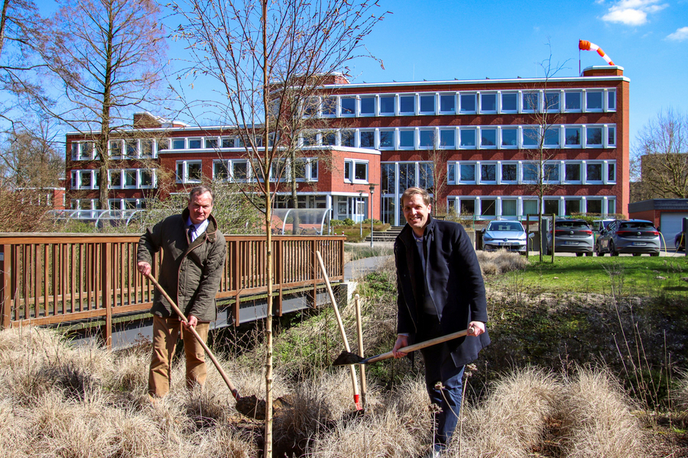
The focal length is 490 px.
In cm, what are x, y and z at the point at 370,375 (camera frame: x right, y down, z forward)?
(32, 180, 605)

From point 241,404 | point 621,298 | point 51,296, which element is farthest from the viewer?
point 621,298

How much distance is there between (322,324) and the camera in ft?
26.1

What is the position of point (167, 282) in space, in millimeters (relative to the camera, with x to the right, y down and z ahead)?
(-1386, 424, 3895)

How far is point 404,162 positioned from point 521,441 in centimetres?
4088

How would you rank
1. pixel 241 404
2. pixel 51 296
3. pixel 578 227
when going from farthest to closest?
pixel 578 227 → pixel 51 296 → pixel 241 404

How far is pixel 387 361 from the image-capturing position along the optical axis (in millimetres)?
6969

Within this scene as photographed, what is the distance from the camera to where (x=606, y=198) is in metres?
41.9

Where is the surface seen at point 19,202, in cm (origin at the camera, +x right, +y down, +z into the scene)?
(-572, -46, 872)

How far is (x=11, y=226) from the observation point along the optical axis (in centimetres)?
855

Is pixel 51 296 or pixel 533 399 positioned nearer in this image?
pixel 533 399

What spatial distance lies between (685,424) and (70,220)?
1547 centimetres

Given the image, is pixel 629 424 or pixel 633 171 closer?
pixel 629 424

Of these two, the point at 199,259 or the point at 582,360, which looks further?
the point at 582,360

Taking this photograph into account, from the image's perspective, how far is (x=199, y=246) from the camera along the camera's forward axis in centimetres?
387

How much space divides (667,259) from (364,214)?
2903 cm

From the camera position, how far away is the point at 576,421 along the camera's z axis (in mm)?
3867

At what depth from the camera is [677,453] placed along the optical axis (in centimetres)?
351

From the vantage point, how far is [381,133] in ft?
146

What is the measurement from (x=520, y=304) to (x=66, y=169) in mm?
20357

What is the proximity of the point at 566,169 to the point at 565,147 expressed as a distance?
1894 mm

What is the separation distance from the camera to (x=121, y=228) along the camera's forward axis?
10.8 m

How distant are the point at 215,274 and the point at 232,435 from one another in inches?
48.1
